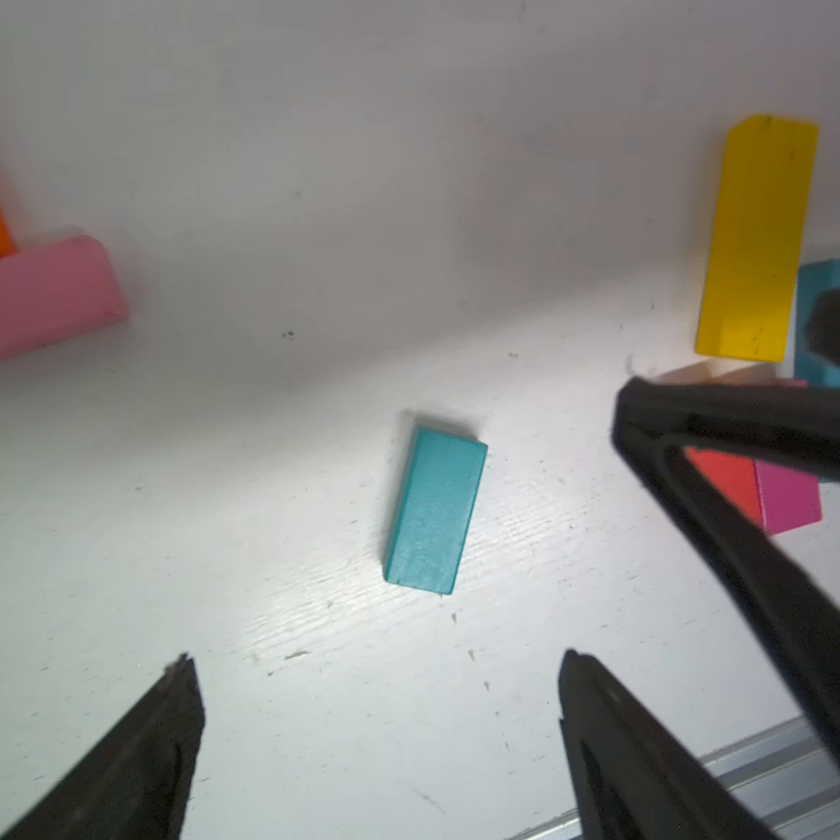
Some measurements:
Operator: Check whether the width of the short teal block at x=439, y=485 is under 12 mm. True or false?
Robot: false
Operator: If you measured the short teal block at x=439, y=485 with a tape, what would you get along its longest side? Reply in plain English.
Robot: Judging from the image, the short teal block at x=439, y=485 is about 59 mm long.
Operator: What's the length of the vector from the pink block at x=38, y=295 to the yellow block at x=770, y=144? Reply in plain English.
Robot: The pink block at x=38, y=295 and the yellow block at x=770, y=144 sit about 269 mm from each other.
